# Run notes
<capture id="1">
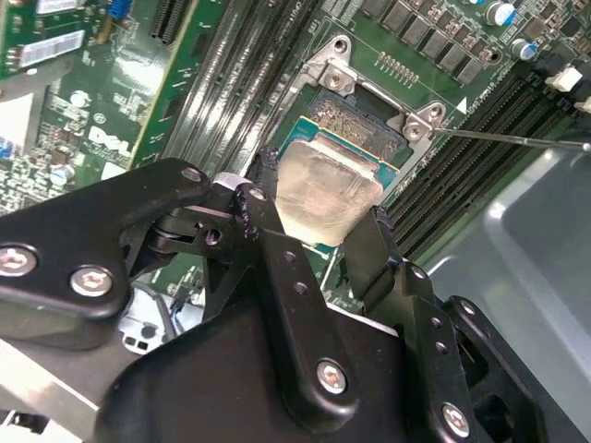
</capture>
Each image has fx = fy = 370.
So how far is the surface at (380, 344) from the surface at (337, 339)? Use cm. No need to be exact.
2
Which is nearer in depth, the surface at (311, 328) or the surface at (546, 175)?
surface at (311, 328)
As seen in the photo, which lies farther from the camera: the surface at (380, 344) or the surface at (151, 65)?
surface at (151, 65)
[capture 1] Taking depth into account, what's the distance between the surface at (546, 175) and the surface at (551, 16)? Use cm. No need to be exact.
7
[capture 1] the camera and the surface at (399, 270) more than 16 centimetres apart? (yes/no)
no
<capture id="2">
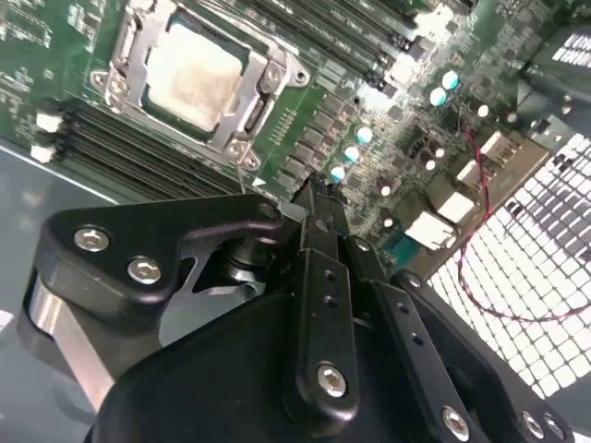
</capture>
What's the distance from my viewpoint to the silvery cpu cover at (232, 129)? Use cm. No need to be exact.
20
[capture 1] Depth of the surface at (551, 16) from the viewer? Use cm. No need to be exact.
15
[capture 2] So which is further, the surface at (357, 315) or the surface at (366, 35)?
surface at (366, 35)
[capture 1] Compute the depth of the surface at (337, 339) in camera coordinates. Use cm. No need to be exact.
7
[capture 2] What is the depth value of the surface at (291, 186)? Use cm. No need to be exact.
22
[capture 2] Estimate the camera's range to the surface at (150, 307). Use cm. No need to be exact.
7
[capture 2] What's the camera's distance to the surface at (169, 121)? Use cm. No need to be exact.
20
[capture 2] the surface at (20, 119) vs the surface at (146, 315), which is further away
surface at (20, 119)
